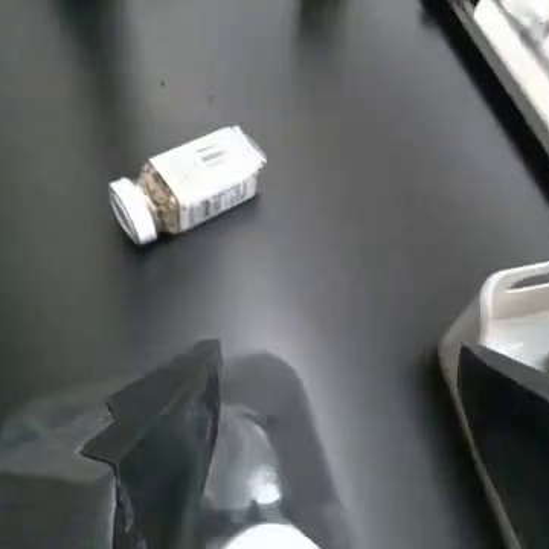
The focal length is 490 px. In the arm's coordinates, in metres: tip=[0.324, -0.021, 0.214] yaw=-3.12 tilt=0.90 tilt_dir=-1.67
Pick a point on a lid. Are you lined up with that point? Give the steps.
Lid: at (130, 200)
Going straight down, the gripper lands at: (258, 484)
Offset right in the picture ≈ -0.098 m
Offset up in the picture ≈ 0.173 m
Picture right, in the arm's axes = (cos(yaw), sin(yaw)) = (cos(-3.12), sin(-3.12)) = (-1.000, -0.022)
Picture up, in the arm's axes = (-sin(yaw), cos(yaw)) = (0.022, -1.000)
Move = offset right × picture right + offset up × picture up = -0.098 × (-1.000, -0.022) + 0.173 × (0.022, -1.000) = (0.102, -0.171) m
New position = tip + move = (0.324, -0.021) + (0.102, -0.171) = (0.426, -0.192) m
Distance to move = √(0.102² + (-0.171)²) = 0.199 m
Lined up (within 0.02 m)? 0.199 ≥ 0.02, so no
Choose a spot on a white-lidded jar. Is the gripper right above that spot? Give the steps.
White-lidded jar: at (194, 182)
Going straight down, the gripper lands at: (258, 484)
Offset right in the picture ≈ -0.057 m
Offset up in the picture ≈ 0.186 m
Picture right, in the arm's axes = (cos(yaw), sin(yaw)) = (cos(-3.12), sin(-3.12)) = (-1.000, -0.022)
Picture up, in the arm's axes = (-sin(yaw), cos(yaw)) = (0.022, -1.000)
Move = offset right × picture right + offset up × picture up = -0.057 × (-1.000, -0.022) + 0.186 × (0.022, -1.000) = (0.061, -0.185) m
New position = tip + move = (0.324, -0.021) + (0.061, -0.185) = (0.385, -0.206) m
Distance to move = √(0.061² + (-0.185)²) = 0.195 m
Lined up (within 0.02 m)? 0.195 ≥ 0.02, so no
